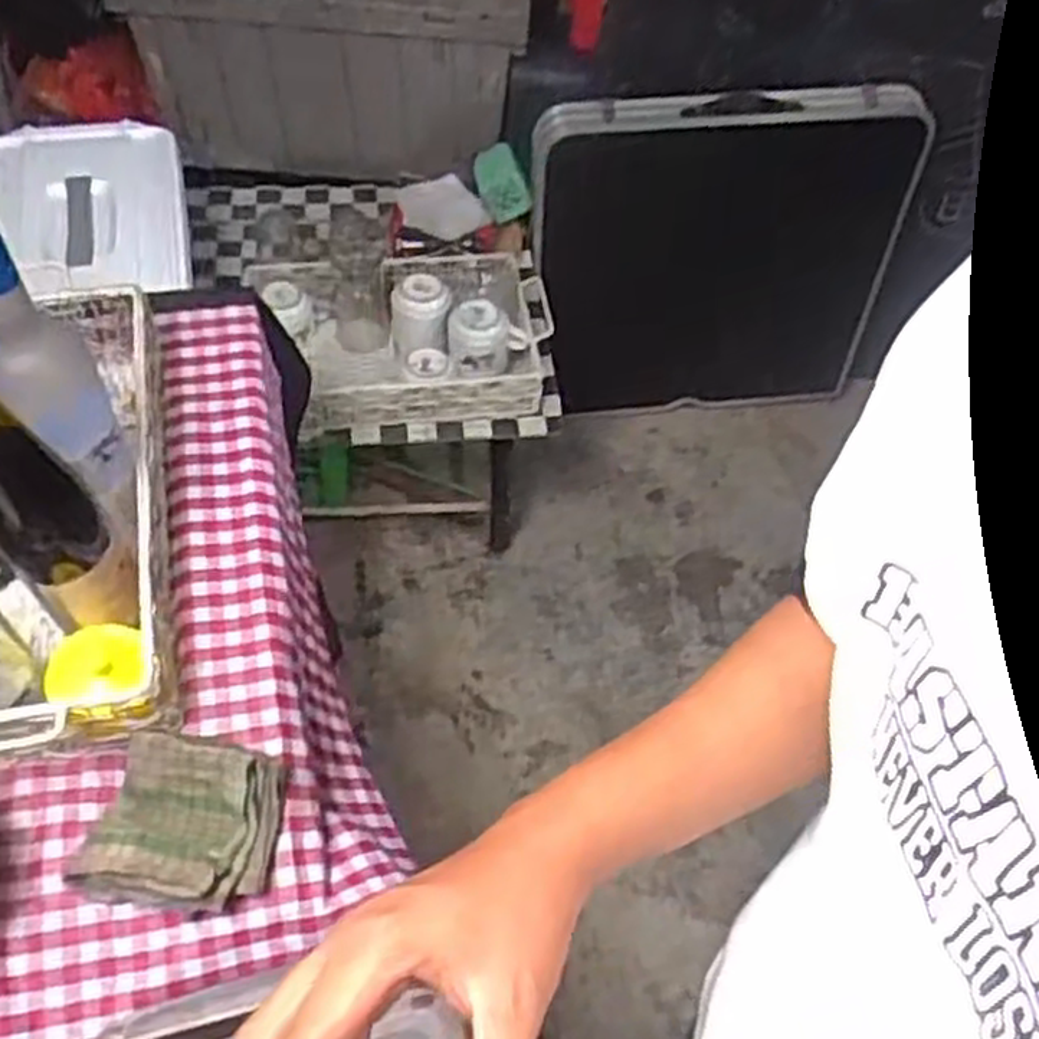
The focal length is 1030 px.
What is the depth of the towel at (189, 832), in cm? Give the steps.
Endpoints: (66, 865), (273, 865)
Physical size ~ 14.7 cm
Apparent size = 273 - 66 = 207 px
Distance = focal length * physical size / apparent size = 1030 * 14.7 / 207 = 73.1 cm
